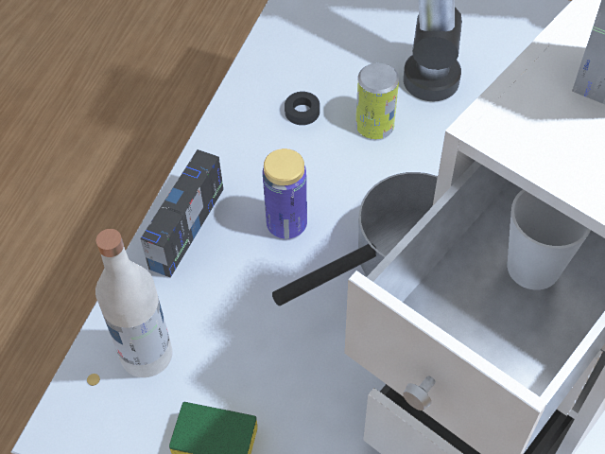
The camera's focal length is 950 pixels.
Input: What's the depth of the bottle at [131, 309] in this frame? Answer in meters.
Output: 1.21 m
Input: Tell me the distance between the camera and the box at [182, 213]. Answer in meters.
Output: 1.42 m
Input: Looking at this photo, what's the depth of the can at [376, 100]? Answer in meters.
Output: 1.52 m
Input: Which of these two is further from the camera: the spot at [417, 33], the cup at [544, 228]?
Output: the spot at [417, 33]
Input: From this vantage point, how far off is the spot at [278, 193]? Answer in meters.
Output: 1.39 m
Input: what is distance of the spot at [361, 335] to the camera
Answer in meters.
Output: 0.92 m
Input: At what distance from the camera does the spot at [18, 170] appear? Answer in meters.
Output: 2.47 m
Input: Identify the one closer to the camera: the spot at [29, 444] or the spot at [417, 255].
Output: the spot at [417, 255]
